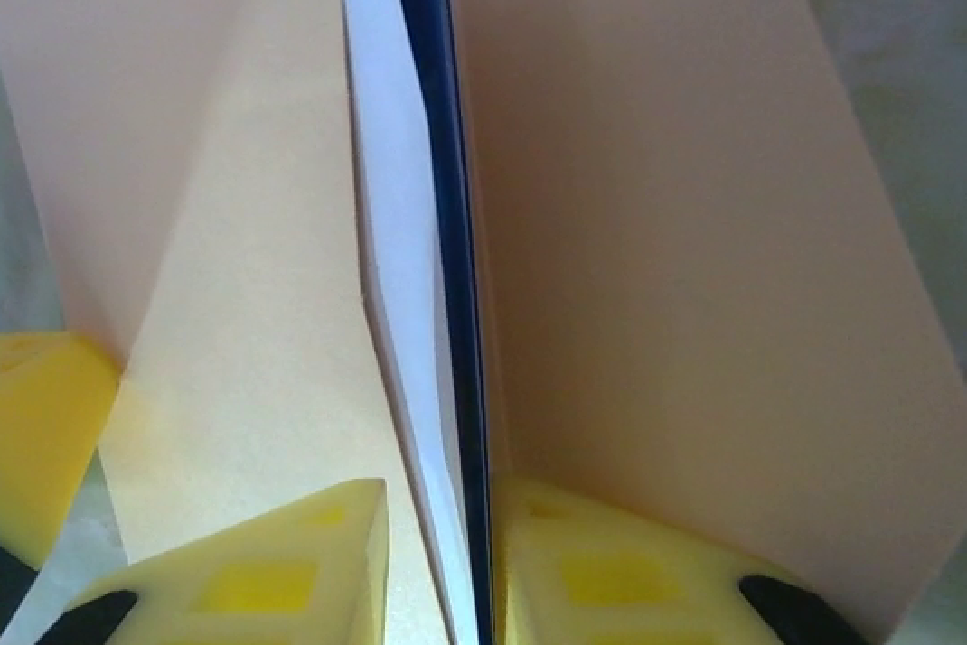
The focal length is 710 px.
What is the two-direction offset between the gripper axis and the envelope at pixel (671,159)?
1) right 0.026 meters; up 0.047 meters
2) right 0.026 meters; down 0.047 meters
3) left 0.026 meters; down 0.047 meters
4) left 0.026 meters; up 0.047 meters
Answer:
1)
In this image, how far are the gripper's fingertips from the letter at pixel (391,250)?
1) 0.076 meters
2) 0.016 meters
3) 0.166 meters
4) 0.035 meters
Answer:
4)
